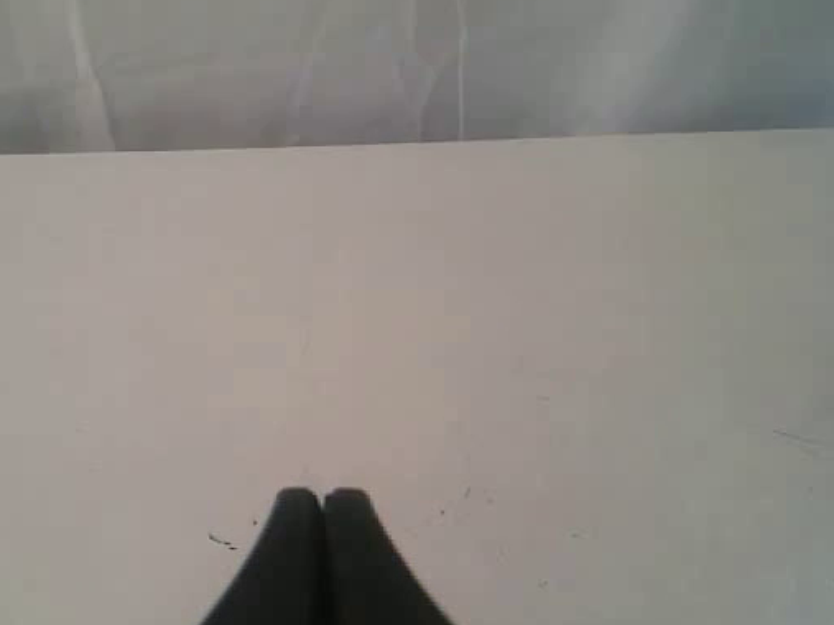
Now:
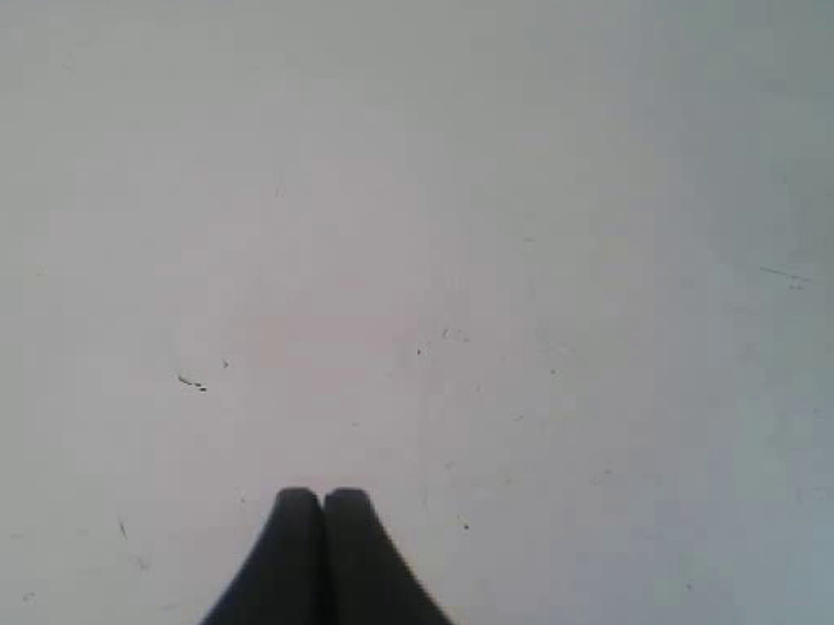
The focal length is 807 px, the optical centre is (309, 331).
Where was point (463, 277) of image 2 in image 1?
[483, 435]
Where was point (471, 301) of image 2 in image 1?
[492, 461]
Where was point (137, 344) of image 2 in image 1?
[170, 500]
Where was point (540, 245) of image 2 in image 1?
[557, 405]
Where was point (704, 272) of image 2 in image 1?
[718, 434]
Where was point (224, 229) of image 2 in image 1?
[254, 385]
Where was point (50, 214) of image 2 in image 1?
[90, 370]
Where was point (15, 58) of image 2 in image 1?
[62, 220]
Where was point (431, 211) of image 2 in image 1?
[451, 369]
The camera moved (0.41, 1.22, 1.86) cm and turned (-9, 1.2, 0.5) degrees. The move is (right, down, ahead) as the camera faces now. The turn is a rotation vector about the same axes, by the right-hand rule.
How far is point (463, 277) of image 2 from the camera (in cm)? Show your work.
Same point in image 1: (483, 435)
Lens distortion: small
Without the rotation = (483, 435) rotated by (9, -1.2, -0.5) degrees = (464, 306)
Disparity in y = 306 - 277 = 29 px
Pixels from centre = 306 - 331 = -25 px
Depth = (focal length * move down - pixels from centre * move ahead) / disparity = (807 * 1.22 - (-25) * 1.86) / 29 = (984.54 - (-46.5)) / 29 = 1031.04 / 29 = 35.6 cm
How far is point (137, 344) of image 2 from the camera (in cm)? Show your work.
Same point in image 1: (170, 500)
Lens distortion: small
Without the rotation = (170, 500) rotated by (9, -1.2, -0.5) degrees = (156, 372)
Disparity in y = 372 - 344 = 28 px
Pixels from centre = 372 - 331 = 41 px
Depth = (focal length * move down - pixels from centre * move ahead) / disparity = (807 * 1.22 - 41 * 1.86) / 28 = (984.54 - 76.26) / 28 = 908.28 / 28 = 32.4 cm
